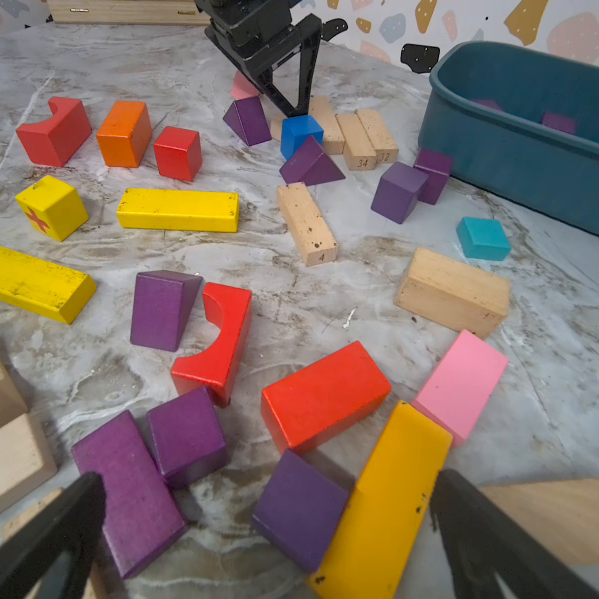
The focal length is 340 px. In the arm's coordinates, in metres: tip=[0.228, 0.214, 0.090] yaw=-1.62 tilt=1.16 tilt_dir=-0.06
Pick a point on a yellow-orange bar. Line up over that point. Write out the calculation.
Yellow-orange bar: pixel (383, 498)
Spot straight below the gripper: (268, 518)
Offset right in the image ≈ 0.052 m
Offset up in the image ≈ 0.011 m
Image right, in the arm's axes = (cos(yaw), sin(yaw)) = (cos(-1.62), sin(-1.62)) = (-0.049, -0.999)
Image up, in the arm's axes = (-sin(yaw), cos(yaw)) = (0.999, -0.049)
Move = offset right × image right + offset up × image up = 0.052 × (-0.049, -0.999) + 0.011 × (0.999, -0.049) = (0.008, -0.052) m
New position = tip + move = (0.228, 0.214) + (0.008, -0.052) = (0.236, 0.162) m
Distance to move = √(0.008² + (-0.052)²) = 0.053 m
Already lined up (within 0.02 m)? 0.053 ≥ 0.02, so no
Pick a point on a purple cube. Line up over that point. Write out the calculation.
Purple cube: pixel (186, 435)
Spot straight below the gripper: (268, 518)
Offset right in the image ≈ -0.036 m
Offset up in the image ≈ 0.029 m
Image right, in the arm's axes = (cos(yaw), sin(yaw)) = (cos(-1.62), sin(-1.62)) = (-0.049, -0.999)
Image up, in the arm's axes = (-sin(yaw), cos(yaw)) = (0.999, -0.049)
Move = offset right × image right + offset up × image up = -0.036 × (-0.049, -0.999) + 0.029 × (0.999, -0.049) = (0.031, 0.035) m
New position = tip + move = (0.228, 0.214) + (0.031, 0.035) = (0.259, 0.249) m
Distance to move = √(0.031² + 0.035²) = 0.047 m
Already lined up (within 0.02 m)? 0.047 ≥ 0.02, so no
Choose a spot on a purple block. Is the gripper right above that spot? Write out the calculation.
Purple block: pixel (299, 511)
Spot straight below the gripper: (268, 518)
Offset right in the image ≈ 0.012 m
Offset up in the image ≈ 0.003 m
Image right, in the arm's axes = (cos(yaw), sin(yaw)) = (cos(-1.62), sin(-1.62)) = (-0.049, -0.999)
Image up, in the arm's axes = (-sin(yaw), cos(yaw)) = (0.999, -0.049)
Move = offset right × image right + offset up × image up = 0.012 × (-0.049, -0.999) + 0.003 × (0.999, -0.049) = (0.002, -0.012) m
New position = tip + move = (0.228, 0.214) + (0.002, -0.012) = (0.230, 0.202) m
Distance to move = √(0.002² + (-0.012)²) = 0.012 m
Lined up (within 0.02 m)? 0.012 < 0.02, so yes
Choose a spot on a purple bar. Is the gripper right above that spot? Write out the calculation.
Purple bar: pixel (129, 491)
Spot straight below the gripper: (268, 518)
Offset right in the image ≈ -0.060 m
Offset up in the image ≈ 0.011 m
Image right, in the arm's axes = (cos(yaw), sin(yaw)) = (cos(-1.62), sin(-1.62)) = (-0.049, -0.999)
Image up, in the arm's axes = (-sin(yaw), cos(yaw)) = (0.999, -0.049)
Move = offset right × image right + offset up × image up = -0.060 × (-0.049, -0.999) + 0.011 × (0.999, -0.049) = (0.014, 0.059) m
New position = tip + move = (0.228, 0.214) + (0.014, 0.059) = (0.242, 0.273) m
Distance to move = √(0.014² + 0.059²) = 0.061 m
Lined up (within 0.02 m)? 0.061 ≥ 0.02, so no
